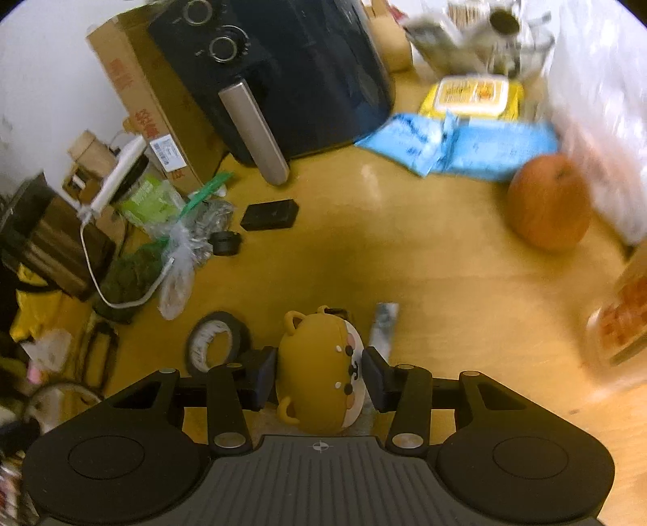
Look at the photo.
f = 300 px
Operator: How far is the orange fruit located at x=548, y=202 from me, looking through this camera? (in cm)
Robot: 16.7 centimeters.
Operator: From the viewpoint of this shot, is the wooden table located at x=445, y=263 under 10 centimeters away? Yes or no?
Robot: no
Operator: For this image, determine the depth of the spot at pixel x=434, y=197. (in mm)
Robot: It's about 280 millimeters away.
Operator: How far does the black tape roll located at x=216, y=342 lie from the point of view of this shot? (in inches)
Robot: 11.6 inches.
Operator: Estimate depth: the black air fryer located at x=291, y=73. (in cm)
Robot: 27.7 centimeters.
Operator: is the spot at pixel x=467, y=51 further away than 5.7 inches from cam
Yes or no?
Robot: yes
